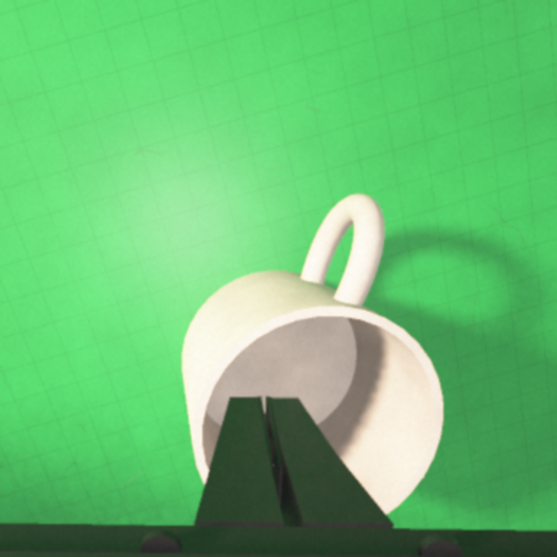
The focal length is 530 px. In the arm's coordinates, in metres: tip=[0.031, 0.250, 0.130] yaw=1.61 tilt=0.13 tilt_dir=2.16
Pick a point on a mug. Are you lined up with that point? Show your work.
Mug: pixel (321, 360)
Where the gripper would land: (232, 353)
Error right in the picture ≈ 0.053 m
Error up in the picture ≈ -0.027 m
Picture right, in the arm's axes = (cos(yaw), sin(yaw)) = (cos(1.61), sin(1.61)) = (-0.039, 0.999)
Picture up, in the arm's axes = (-sin(yaw), cos(yaw)) = (-0.999, -0.039)
Move = error right * picture right + error up * picture up = 0.053 * (-0.039, 0.999) + (-0.027) * (-0.999, -0.039) = (0.025, 0.054) m
New position = tip + move = (0.031, 0.250) + (0.025, 0.054) = (0.056, 0.304) m
Distance to move = sqrt(0.025^2 + 0.054^2) = 0.060 m
Lined up (within 0.02 m)? 0.060 >= 0.02, so no
